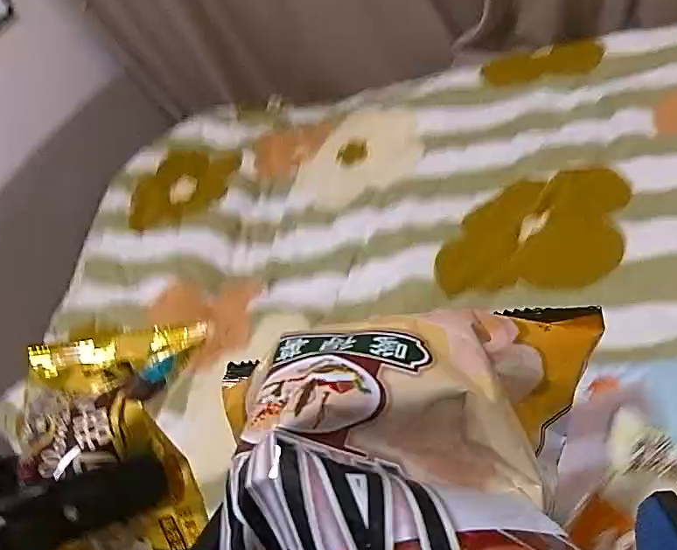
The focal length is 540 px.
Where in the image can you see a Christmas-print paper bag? The camera can't see the Christmas-print paper bag from here.
